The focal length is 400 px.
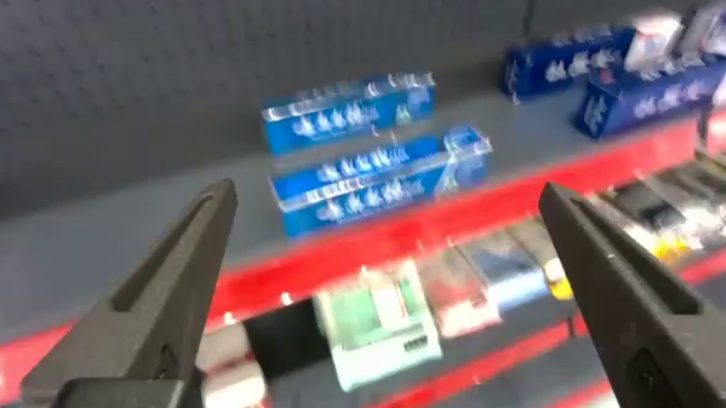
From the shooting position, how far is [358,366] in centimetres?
60.9

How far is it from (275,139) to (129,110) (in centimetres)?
21.9

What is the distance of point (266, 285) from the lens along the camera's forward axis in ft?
1.012

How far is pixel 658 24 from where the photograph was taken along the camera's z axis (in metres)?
0.490

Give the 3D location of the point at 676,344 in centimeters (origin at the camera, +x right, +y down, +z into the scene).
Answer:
(5.8, 2.6, 7.4)

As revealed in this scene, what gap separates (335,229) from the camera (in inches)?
12.50

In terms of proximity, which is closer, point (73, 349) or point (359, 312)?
point (73, 349)

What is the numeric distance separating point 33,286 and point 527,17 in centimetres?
70.7

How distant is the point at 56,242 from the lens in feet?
1.079

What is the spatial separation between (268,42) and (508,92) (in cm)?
30.5

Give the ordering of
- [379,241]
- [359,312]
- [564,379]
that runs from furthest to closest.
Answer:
[564,379] > [359,312] > [379,241]

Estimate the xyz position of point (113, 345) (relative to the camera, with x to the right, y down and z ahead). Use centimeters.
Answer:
(-4.5, 2.6, 7.1)

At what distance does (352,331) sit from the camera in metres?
0.618

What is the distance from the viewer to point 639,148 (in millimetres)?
401

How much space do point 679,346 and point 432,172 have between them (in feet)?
0.823

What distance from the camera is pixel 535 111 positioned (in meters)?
0.458

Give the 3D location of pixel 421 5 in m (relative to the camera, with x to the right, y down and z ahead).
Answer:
(0.082, -0.283, 0.571)

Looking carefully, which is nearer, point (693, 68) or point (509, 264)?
point (693, 68)

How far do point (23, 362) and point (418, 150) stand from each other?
0.319 metres

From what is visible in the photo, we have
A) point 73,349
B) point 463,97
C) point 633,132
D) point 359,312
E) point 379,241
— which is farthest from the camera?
point 359,312

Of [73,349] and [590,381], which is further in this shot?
[590,381]

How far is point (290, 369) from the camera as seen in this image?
0.639 meters

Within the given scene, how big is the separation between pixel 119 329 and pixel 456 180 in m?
0.293
